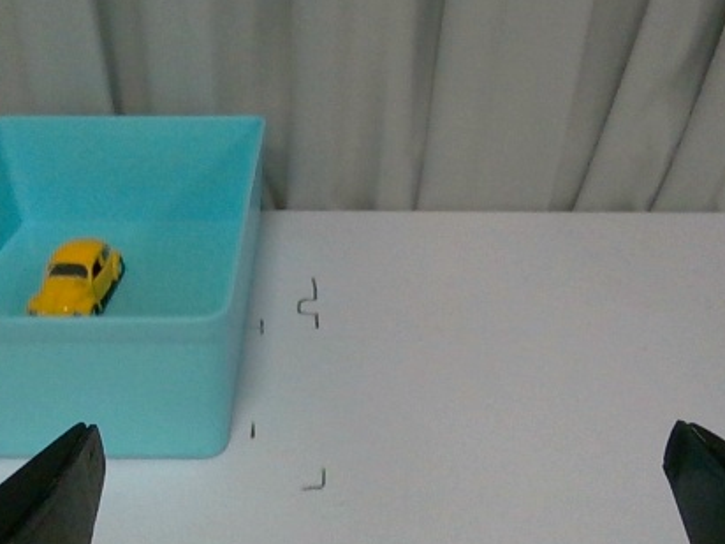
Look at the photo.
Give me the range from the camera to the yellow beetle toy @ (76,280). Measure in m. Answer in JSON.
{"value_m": 0.483}

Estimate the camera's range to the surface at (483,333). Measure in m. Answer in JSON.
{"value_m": 0.547}

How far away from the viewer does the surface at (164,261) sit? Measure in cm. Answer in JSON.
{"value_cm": 59.0}

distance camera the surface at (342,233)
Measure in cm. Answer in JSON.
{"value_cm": 67.0}

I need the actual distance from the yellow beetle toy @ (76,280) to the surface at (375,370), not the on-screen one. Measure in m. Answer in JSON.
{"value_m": 0.221}

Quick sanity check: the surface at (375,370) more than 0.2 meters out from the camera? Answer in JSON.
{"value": true}

